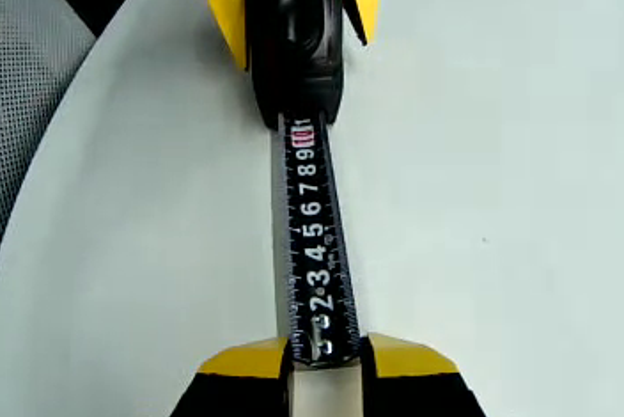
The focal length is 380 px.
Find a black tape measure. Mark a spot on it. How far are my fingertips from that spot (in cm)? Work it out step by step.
Where the fingertips would meet: pixel (328, 334), depth: about 12.5 cm
Black tape measure: pixel (321, 295), depth: about 12.3 cm
Ahead = object depth - fingertip depth = 12.3 - 12.5 = -0.2 cm
Right of the fingertips: about -0.2 cm
Down from the fingertips: about -1.6 cm
Straight-line distance = sqrt(ahead^2 + right^2 + down^2) = sqrt((-0.2)^2 + (-0.2)^2 + (-1.6)^2) = 1.6 cm
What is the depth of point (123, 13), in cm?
29.8
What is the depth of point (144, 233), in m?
0.155
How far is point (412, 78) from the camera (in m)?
0.224
